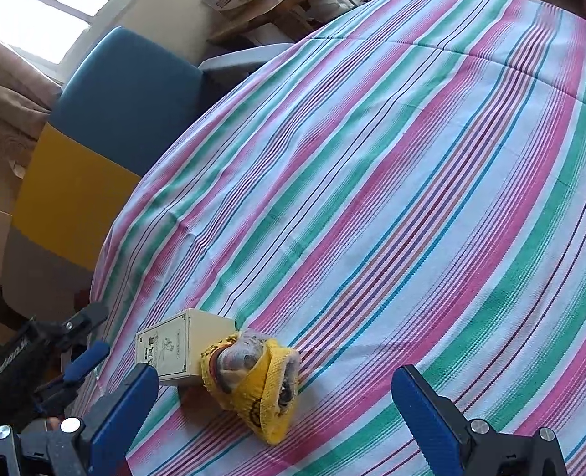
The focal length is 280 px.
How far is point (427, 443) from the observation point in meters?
0.067

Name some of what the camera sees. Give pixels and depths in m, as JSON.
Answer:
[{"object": "box", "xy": [167, 349], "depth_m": 0.191}, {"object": "toy", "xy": [259, 388], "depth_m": 0.145}]

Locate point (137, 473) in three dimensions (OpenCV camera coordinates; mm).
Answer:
(-198, 293, 219)

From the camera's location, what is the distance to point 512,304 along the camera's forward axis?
112mm

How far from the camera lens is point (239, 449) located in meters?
0.169

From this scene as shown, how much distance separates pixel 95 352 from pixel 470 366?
310 mm

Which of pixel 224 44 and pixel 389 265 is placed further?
pixel 224 44

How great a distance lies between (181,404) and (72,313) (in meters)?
0.934

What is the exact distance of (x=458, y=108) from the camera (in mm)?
178

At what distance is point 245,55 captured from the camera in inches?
20.97

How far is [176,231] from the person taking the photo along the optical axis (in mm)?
329

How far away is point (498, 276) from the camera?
0.123 meters

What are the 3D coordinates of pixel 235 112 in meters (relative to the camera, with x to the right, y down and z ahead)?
(-0.075, -0.176, 0.355)

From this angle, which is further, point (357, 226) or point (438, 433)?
point (357, 226)

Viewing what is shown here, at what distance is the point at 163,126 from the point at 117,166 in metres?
0.182

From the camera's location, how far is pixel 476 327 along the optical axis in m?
0.120

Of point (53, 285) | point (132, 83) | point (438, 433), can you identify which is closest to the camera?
point (438, 433)

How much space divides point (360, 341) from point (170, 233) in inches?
10.64
